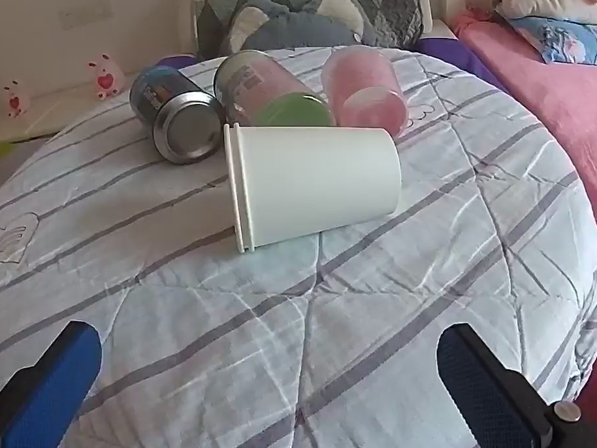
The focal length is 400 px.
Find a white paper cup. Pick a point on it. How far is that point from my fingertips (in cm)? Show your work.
Where the fingertips would meet: at (270, 324), depth ≈ 12.9 cm
White paper cup: at (298, 182), depth ≈ 20.2 cm
Forward = object depth - fingertip depth = 20.2 - 12.9 = 7.3 cm
Right of the fingertips ≈ 1.4 cm
Down from the fingertips ≈ -5.2 cm
Straight-line distance = sqrt(forward^2 + right^2 + down^2) = sqrt(7.3^2 + 1.4^2 + (-5.2)^2) = 9.1 cm
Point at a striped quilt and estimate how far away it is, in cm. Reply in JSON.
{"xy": [268, 386], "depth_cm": 16.4}
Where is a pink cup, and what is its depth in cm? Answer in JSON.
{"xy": [363, 90], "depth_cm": 27.8}
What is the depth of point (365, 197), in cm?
21.2
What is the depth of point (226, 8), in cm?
107.0
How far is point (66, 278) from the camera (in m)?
0.241
